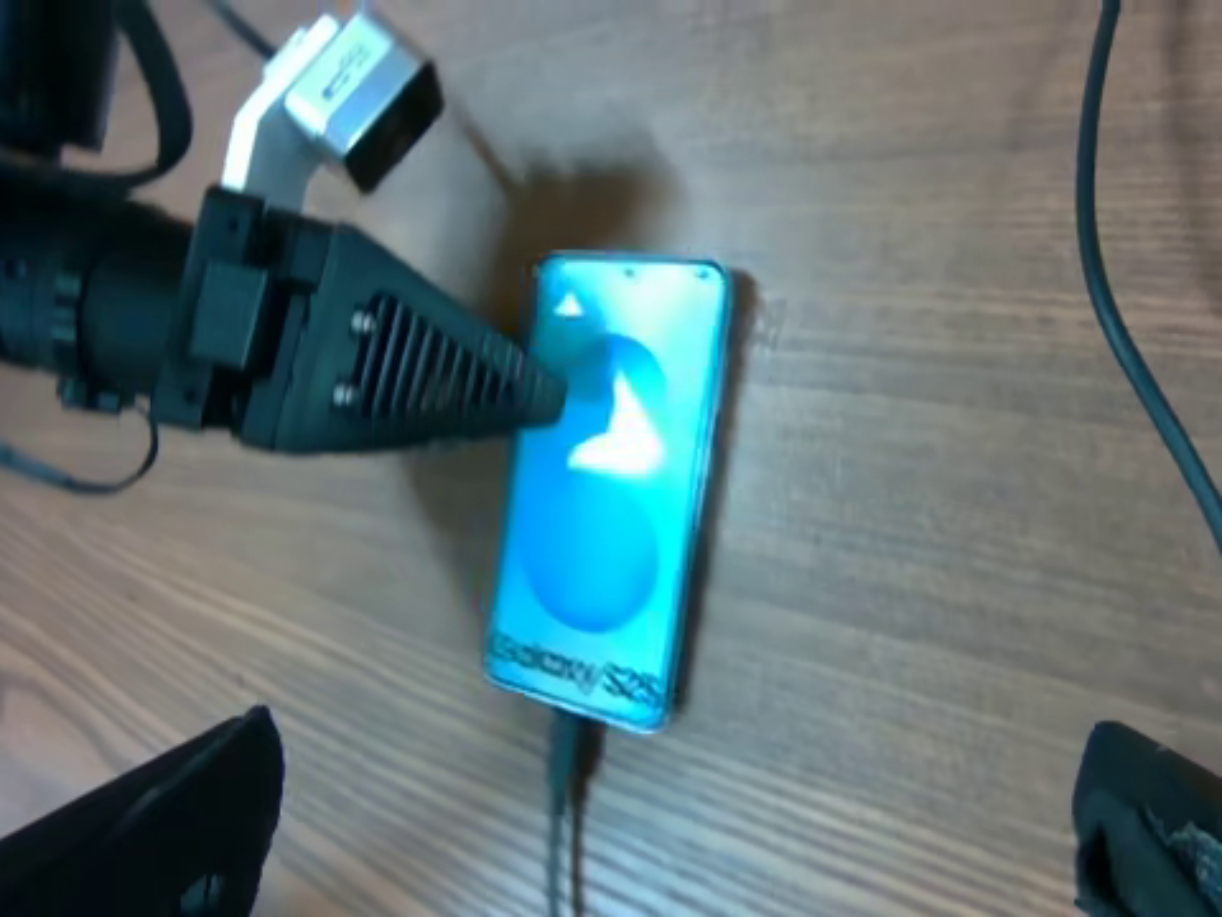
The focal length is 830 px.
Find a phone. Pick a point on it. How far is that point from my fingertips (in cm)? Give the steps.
Where the fingertips would meet: pixel (677, 760), depth ≈ 9.5 cm
Phone: pixel (632, 309), depth ≈ 26.1 cm
Ahead = object depth - fingertip depth = 26.1 - 9.5 = 16.6 cm
Right of the fingertips ≈ -1.4 cm
Down from the fingertips ≈ -8.1 cm
Straight-line distance = √(ahead² + right² + down²) = √(16.6² + (-1.4)² + (-8.1)²) = 18.5 cm
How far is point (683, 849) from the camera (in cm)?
25.0
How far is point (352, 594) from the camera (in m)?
0.336
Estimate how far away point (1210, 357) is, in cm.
19.2
